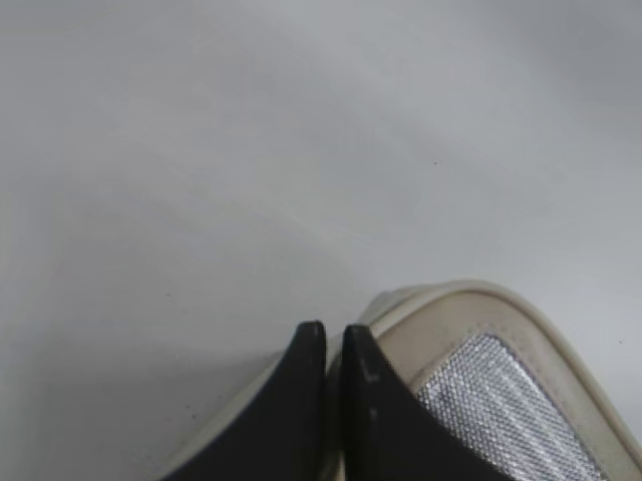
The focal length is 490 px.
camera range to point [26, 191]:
22.7 cm
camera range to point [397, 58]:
31.6 cm
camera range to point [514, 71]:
34.4 cm
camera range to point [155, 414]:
21.4 cm
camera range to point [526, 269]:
29.7 cm
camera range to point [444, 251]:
28.4 cm
